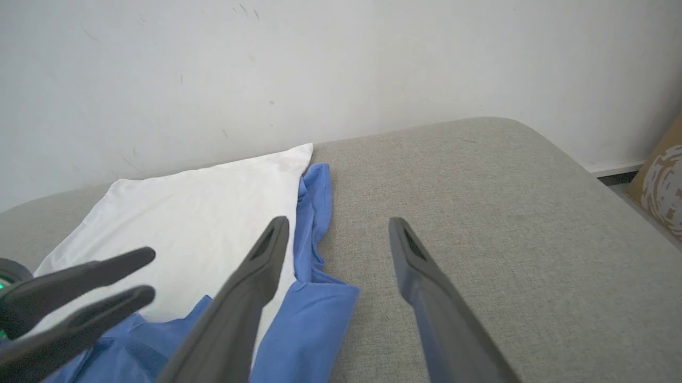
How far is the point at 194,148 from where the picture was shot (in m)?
0.599

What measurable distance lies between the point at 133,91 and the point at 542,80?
0.836m

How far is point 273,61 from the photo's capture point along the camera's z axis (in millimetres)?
488

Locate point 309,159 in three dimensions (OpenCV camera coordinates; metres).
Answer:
(-0.045, -0.049, 0.406)

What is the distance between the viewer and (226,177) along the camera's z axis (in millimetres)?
411

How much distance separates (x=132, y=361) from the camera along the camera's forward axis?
0.201 m

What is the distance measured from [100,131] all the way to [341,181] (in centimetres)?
57.9

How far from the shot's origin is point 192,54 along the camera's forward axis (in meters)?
0.472

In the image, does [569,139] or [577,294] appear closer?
[577,294]

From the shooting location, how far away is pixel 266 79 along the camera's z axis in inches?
20.01

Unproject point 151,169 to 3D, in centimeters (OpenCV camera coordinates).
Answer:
(-45.7, -5.5, 63.2)

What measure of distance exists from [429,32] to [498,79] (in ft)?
0.606

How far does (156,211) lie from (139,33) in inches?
12.99

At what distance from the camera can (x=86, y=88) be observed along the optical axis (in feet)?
1.641

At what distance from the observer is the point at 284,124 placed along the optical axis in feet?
1.875

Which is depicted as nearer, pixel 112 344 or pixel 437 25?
pixel 112 344

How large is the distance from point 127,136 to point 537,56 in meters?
0.879

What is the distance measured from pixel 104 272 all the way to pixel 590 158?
3.209 feet

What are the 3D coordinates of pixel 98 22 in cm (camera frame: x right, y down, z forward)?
(-41.4, -29.4, 42.9)

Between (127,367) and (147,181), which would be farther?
(147,181)

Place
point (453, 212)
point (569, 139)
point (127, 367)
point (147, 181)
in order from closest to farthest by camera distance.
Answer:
point (127, 367) < point (453, 212) < point (147, 181) < point (569, 139)

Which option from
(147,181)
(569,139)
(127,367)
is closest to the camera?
(127,367)

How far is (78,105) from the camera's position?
1.707 feet
